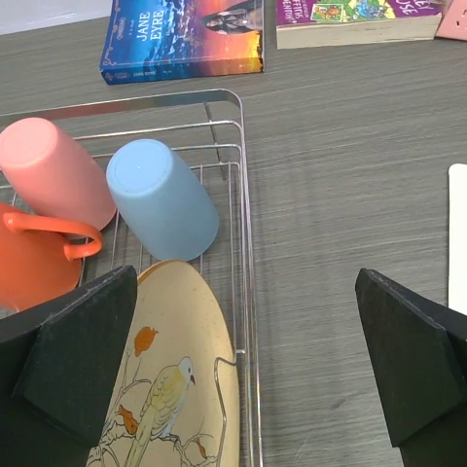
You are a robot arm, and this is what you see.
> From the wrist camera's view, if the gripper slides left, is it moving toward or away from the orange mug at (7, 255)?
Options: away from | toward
toward
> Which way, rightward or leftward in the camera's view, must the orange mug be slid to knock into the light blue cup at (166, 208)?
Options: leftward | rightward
rightward
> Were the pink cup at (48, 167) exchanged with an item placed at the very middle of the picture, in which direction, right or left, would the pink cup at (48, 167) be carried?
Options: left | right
right
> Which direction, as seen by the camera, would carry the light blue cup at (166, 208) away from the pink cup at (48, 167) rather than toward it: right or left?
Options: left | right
right
